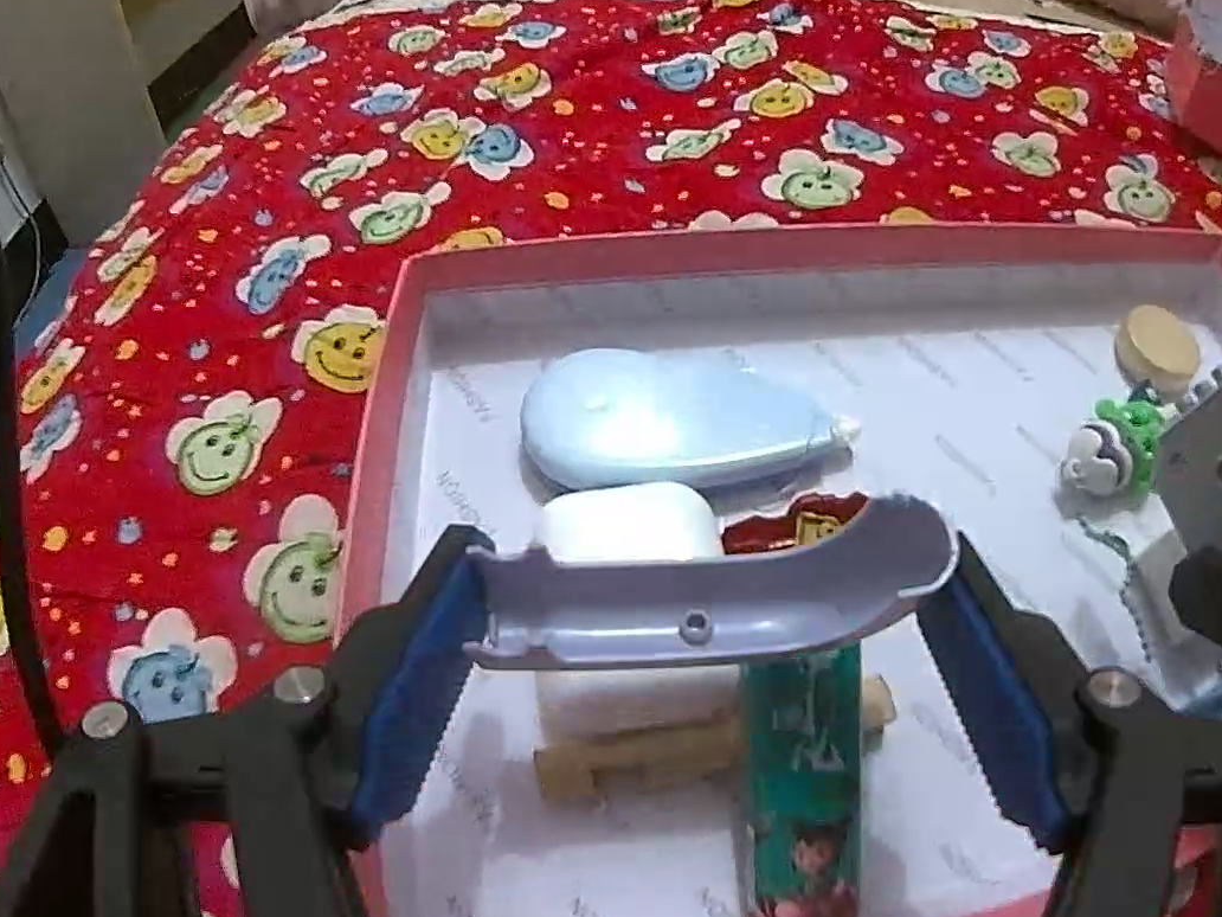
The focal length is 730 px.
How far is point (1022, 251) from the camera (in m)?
0.209
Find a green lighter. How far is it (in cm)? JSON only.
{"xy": [803, 797], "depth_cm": 11.9}
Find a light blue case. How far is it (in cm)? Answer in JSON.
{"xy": [661, 418], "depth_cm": 17.7}
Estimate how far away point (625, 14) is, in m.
0.402
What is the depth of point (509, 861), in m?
0.121
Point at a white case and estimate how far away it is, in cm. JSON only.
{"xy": [631, 525], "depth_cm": 15.2}
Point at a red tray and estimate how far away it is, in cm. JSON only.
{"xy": [377, 466], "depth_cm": 15.2}
